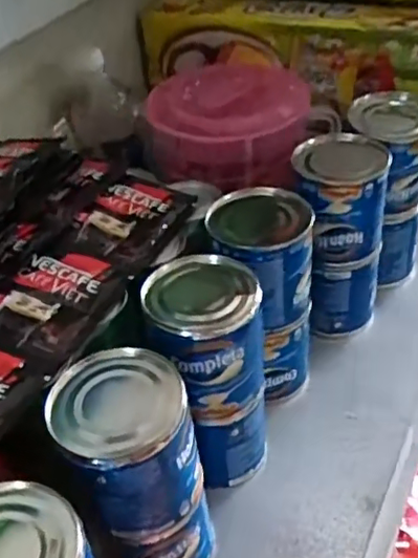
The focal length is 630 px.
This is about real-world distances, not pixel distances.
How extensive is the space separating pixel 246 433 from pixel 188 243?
13.8cm

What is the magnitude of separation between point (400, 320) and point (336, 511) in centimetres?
20.8

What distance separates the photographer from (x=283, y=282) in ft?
1.40

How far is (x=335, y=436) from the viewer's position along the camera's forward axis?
480 mm

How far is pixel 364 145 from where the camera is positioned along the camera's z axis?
1.627 feet

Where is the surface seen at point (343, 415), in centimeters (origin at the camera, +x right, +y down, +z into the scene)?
(10.6, 10.8, 49.2)

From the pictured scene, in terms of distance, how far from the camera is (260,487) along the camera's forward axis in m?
0.45

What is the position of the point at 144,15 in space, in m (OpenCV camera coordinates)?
(-0.064, -0.258, 0.644)

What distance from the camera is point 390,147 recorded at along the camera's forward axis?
0.51m

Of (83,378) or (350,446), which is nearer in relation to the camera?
(83,378)

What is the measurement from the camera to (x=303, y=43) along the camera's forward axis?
1.924ft

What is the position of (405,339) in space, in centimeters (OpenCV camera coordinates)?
(17.7, 5.4, 56.5)

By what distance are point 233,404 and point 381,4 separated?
0.40 metres

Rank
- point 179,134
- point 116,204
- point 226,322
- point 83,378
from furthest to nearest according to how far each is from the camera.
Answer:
point 179,134 > point 116,204 > point 226,322 > point 83,378

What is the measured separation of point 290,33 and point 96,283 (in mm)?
325

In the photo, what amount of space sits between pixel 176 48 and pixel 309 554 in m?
0.48

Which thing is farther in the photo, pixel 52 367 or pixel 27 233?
pixel 27 233

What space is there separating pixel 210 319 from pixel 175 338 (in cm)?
2.3

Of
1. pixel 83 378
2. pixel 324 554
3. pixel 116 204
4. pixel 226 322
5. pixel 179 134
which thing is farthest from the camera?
pixel 179 134

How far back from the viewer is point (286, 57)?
607 mm

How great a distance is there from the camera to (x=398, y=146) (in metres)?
0.50

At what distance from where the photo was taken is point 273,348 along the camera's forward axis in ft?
1.53

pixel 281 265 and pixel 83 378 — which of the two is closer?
pixel 83 378
